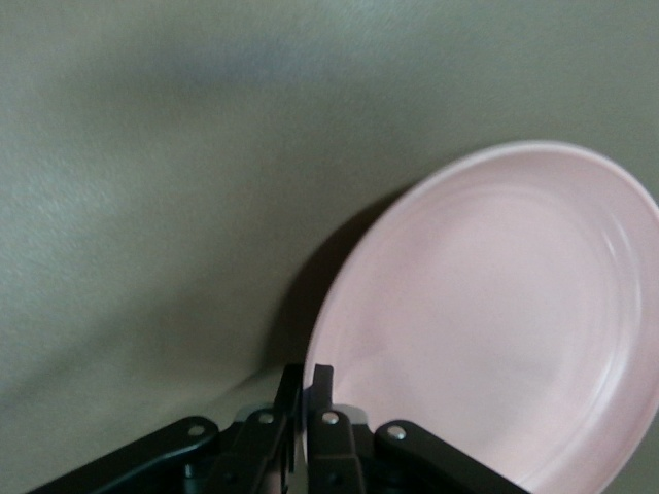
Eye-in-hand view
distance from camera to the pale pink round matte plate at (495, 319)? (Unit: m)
0.190 meters
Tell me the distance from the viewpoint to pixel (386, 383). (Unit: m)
0.178 meters
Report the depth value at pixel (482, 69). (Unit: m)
0.164 meters
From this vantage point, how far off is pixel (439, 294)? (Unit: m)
0.177 meters
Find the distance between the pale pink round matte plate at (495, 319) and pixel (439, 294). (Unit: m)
0.036 meters
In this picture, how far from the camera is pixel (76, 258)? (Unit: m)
0.131 meters
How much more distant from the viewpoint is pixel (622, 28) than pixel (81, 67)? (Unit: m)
0.062 meters
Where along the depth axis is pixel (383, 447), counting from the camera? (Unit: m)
0.107 meters
